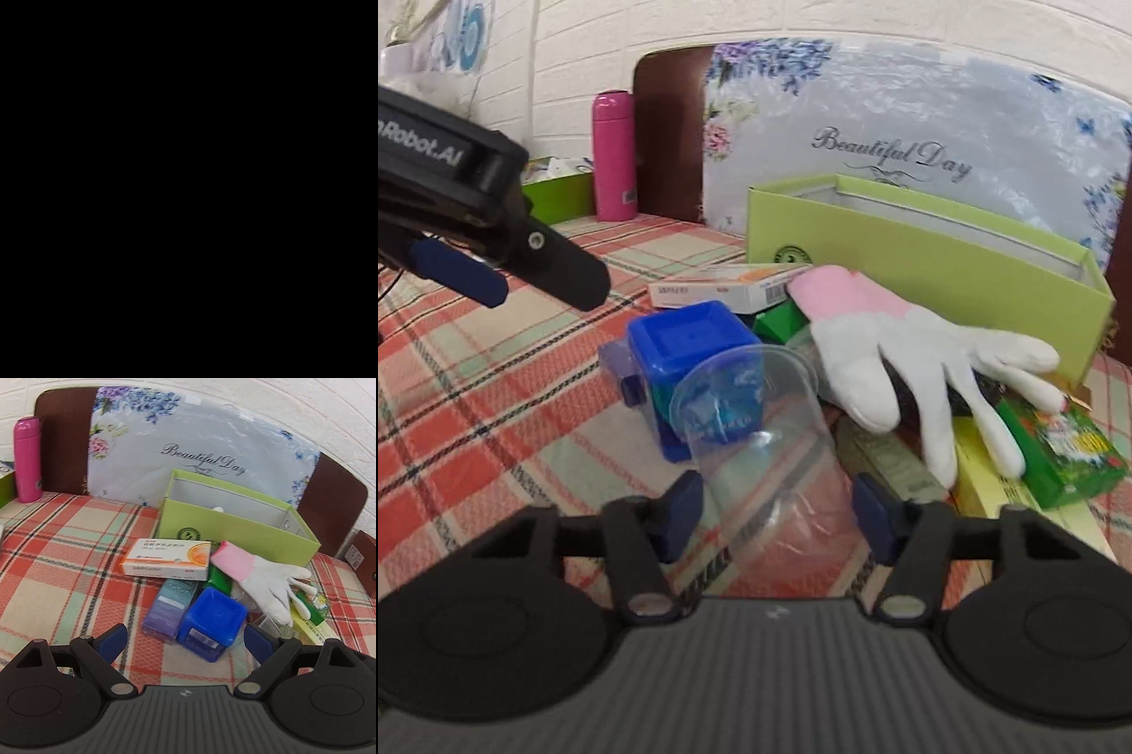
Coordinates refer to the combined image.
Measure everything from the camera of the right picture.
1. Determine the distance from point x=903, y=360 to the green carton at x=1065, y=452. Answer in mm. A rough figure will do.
93 millimeters
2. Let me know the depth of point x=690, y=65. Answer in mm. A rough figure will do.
463 millimeters
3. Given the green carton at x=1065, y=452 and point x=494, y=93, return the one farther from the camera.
point x=494, y=93
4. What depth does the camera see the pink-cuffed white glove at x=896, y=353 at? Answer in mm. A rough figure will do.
199 millimeters
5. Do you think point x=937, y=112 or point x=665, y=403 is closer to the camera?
point x=665, y=403
